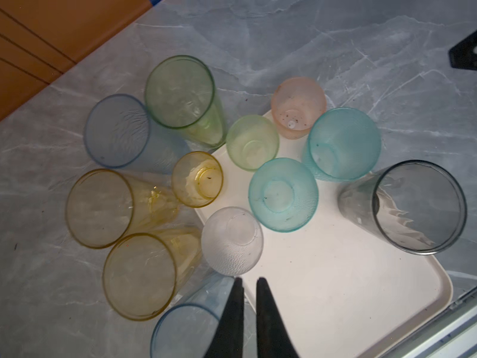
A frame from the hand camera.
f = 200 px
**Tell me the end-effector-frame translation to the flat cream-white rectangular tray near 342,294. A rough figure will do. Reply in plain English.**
The hand-frame displacement from the fingertips to the flat cream-white rectangular tray near 342,294 is 15 centimetres to the right, 21 centimetres down and 14 centimetres forward.

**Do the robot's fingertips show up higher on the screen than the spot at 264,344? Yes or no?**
Yes.

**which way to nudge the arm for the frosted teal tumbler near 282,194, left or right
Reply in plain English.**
In this image, the frosted teal tumbler near 282,194 sits on the gripper's right.

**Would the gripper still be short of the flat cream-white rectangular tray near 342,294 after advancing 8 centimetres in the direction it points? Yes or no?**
yes

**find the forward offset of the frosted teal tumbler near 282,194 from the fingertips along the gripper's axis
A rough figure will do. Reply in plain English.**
Looking down the gripper's axis, the fingertips are behind the frosted teal tumbler near 282,194 by 13 centimetres.

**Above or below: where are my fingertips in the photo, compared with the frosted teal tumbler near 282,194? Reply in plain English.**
The fingertips appear below the frosted teal tumbler near 282,194 in the photo.

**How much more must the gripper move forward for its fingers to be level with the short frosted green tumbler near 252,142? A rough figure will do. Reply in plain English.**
The fingertips would draw level with the short frosted green tumbler near 252,142 after a forward move of 20 centimetres.

